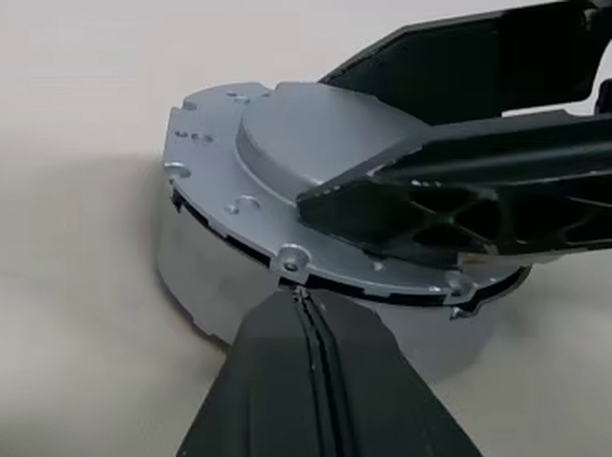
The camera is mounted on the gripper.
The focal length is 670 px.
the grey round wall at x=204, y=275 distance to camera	143 mm
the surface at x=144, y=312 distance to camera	162 mm
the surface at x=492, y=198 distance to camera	117 mm
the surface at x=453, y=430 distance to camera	66 mm
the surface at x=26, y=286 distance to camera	158 mm
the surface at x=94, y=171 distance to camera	199 mm
